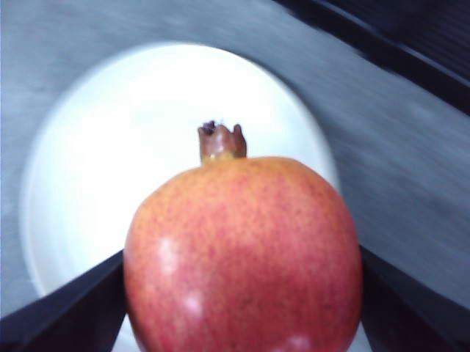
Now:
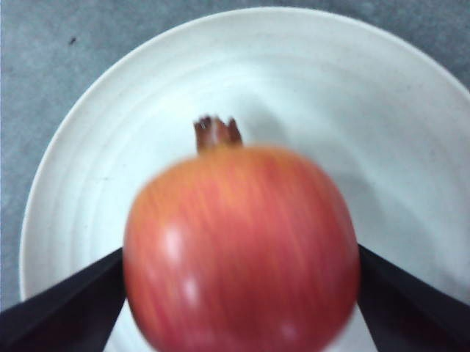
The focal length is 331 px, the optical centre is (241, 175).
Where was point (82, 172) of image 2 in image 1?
[57, 176]
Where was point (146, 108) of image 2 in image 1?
[94, 126]
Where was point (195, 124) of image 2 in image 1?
moved
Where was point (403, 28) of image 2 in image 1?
[253, 48]
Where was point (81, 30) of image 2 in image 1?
[45, 82]
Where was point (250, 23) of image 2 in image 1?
[149, 61]
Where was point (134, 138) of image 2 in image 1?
[89, 148]
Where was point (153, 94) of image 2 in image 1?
[97, 116]
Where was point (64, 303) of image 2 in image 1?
on the gripper
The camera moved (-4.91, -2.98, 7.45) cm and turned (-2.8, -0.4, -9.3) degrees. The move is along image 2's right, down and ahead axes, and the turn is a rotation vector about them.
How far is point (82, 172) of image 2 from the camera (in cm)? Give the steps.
In image 1: (57, 176)
Lens distortion: small
Without the rotation = (57, 176) rotated by (2.8, 0.4, 9.3) degrees = (63, 130)
Disparity in y = 130 - 172 = -42 px
Pixels from centre = 130 - 175 = -45 px
Depth = (focal length * move down - pixels from centre * move ahead) / disparity = (331 * (-2.98) - (-45) * 7.45) / (-42) = (-986.38 - (-335.25)) / (-42) = -651.13 / (-42) = 15.5 cm
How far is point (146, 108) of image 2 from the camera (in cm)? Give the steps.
In image 1: (94, 126)
Lens distortion: small
Without the rotation = (94, 126) rotated by (2.8, 0.4, 9.3) degrees = (106, 86)
Disparity in x = 106 - 146 = -40 px
Pixels from centre = 106 - 241 = -135 px
Depth = (focal length * move right - pixels from centre * move ahead) / disparity = (331 * (-4.91) - (-135) * 7.45) / (-40) = (-1625.21 - (-1005.75)) / (-40) = -619.46 / (-40) = 15.5 cm
